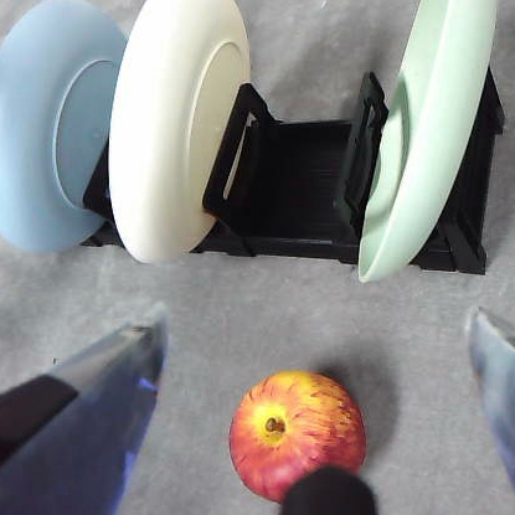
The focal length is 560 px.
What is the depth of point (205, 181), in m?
0.378
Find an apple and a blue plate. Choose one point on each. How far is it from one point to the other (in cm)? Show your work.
Apple: pixel (298, 422), depth ≈ 29.5 cm
Blue plate: pixel (50, 92), depth ≈ 38.6 cm
Offset in the image plane ≈ 26.0 cm
Depth offset = 38.6 - 29.5 = 9.1 cm
Distance = sqrt(offset in the image plane^2 + depth offset^2) = sqrt(26.0^2 + 9.1^2) = 27.5 cm
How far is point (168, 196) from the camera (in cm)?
32.7
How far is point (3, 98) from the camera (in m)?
0.363
